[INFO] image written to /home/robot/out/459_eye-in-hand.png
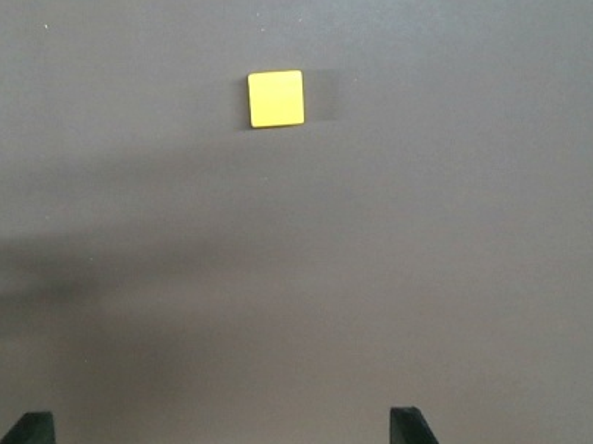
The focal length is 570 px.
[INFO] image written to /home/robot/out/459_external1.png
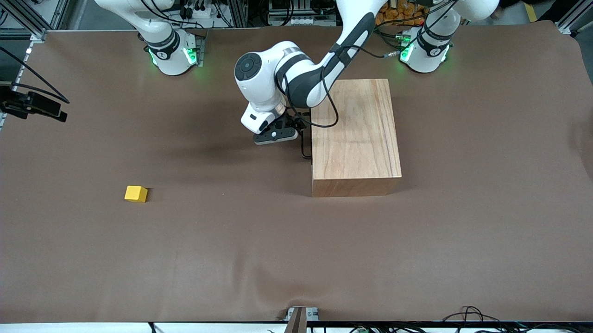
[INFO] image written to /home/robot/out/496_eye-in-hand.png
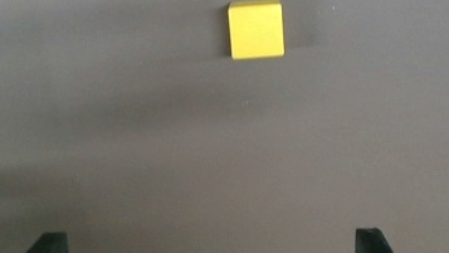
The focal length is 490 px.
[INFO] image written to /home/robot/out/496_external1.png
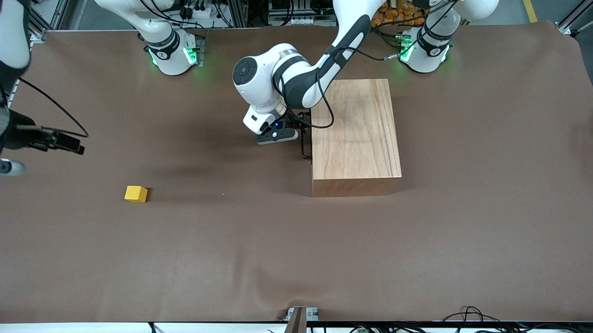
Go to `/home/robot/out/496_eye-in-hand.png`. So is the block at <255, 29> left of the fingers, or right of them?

right

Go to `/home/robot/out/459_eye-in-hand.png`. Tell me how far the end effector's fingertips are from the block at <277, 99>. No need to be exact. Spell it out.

forty-two centimetres

